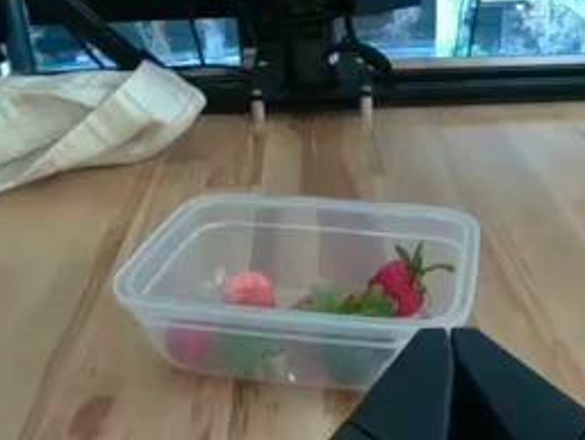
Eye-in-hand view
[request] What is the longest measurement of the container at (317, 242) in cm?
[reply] 17.0
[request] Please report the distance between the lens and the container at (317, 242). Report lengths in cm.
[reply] 43.5
